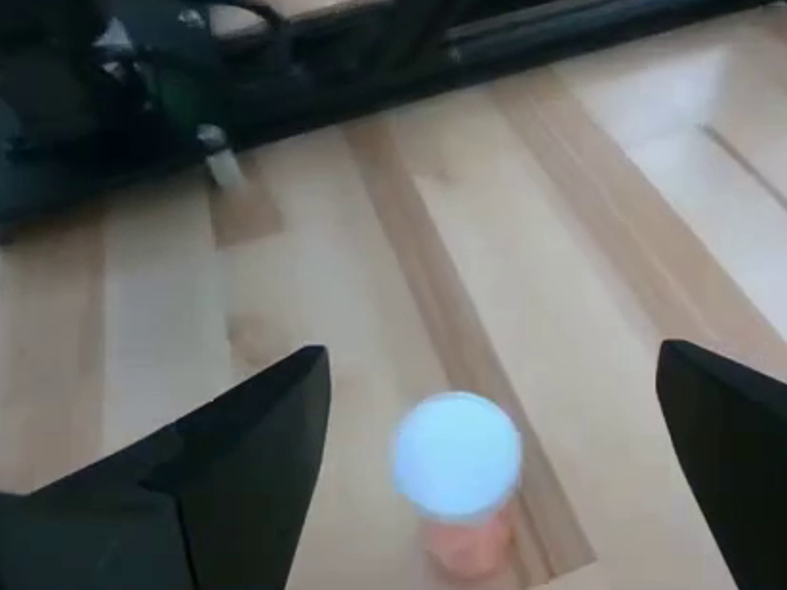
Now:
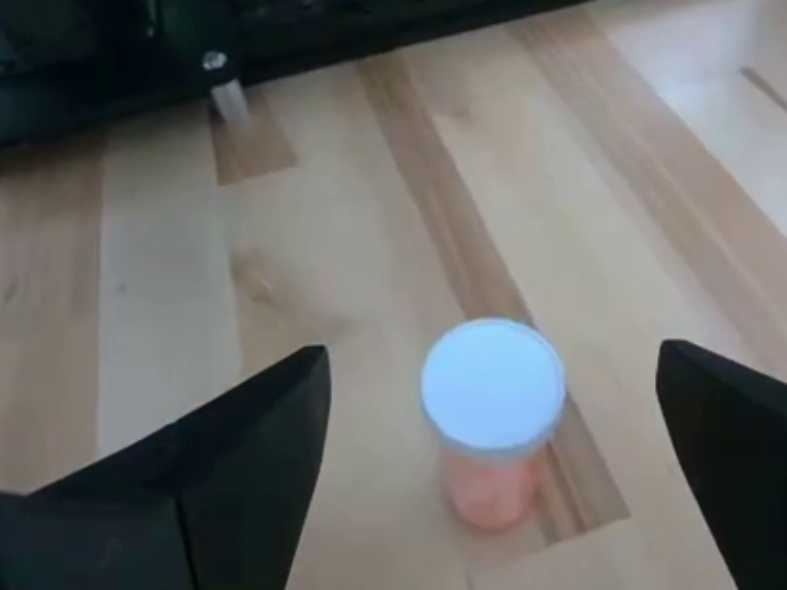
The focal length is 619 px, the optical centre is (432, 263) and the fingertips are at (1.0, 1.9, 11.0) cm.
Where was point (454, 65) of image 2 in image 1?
[433, 126]
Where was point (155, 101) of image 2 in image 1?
[154, 171]
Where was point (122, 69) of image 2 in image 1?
[123, 143]
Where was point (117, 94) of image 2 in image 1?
[119, 168]
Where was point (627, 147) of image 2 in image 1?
[597, 204]
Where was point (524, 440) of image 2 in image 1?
[496, 494]
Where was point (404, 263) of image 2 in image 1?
[389, 323]
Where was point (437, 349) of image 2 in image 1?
[416, 413]
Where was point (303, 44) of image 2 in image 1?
[293, 111]
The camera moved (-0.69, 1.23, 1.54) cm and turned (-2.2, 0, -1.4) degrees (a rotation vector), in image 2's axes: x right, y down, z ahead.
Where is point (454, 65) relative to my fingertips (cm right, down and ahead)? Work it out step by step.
Match in image 1: (433, 126)
Lens distortion: small
Corrected for the turn = (433, 126) rotated by (2.2, 0, 1.4) degrees = (437, 101)
Parallax in y = 101 - 65 = 36 px
Pixels from centre = 101 - 263 = -162 px
Depth = (focal length * move down - pixels from centre * move ahead) / parallax = (619 * 1.23 - (-162) * 1.54) / 36 = (761.37 - (-249.48)) / 36 = 1010.85 / 36 = 28.1 cm
Right of the camera = (x - centre x) * depth / focal length = (454 - 432) * 28.1 / 619 = 1.0 cm
Down from the camera = (y - centre y) * depth / focal length = (65 - 263) * 28.1 / 619 = -9.0 cm
Offset = (right, down, depth) - fingertips = (1.0, -9.0, 28.1) - (1.0, 1.9, 11.0) = (0.0, -10.9, 17.1) cm
Between the fingers? no
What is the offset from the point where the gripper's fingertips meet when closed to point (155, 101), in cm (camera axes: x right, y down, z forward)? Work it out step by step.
Match in image 1: (154, 171)
Lens distortion: small
Corrected for the turn = (154, 171) rotated by (2.2, 0, 1.4) degrees = (155, 140)
Parallax in y = 140 - 101 = 39 px
Pixels from centre = 140 - 263 = -123 px
Depth = (focal length * move down - pixels from centre * move ahead) / parallax = (619 * 1.23 - (-123) * 1.54) / 39 = (761.37 - (-189.42)) / 39 = 950.79 / 39 = 24.4 cm
Right of the camera = (x - centre x) * depth / focal length = (155 - 432) * 24.4 / 619 = -10.9 cm
Down from the camera = (y - centre y) * depth / focal length = (101 - 263) * 24.4 / 619 = -6.4 cm
Offset = (right, down, depth) - fingertips = (-10.9, -6.4, 24.4) - (1.0, 1.9, 11.0) = (-11.9, -8.3, 13.4) cm
Between the fingers? no
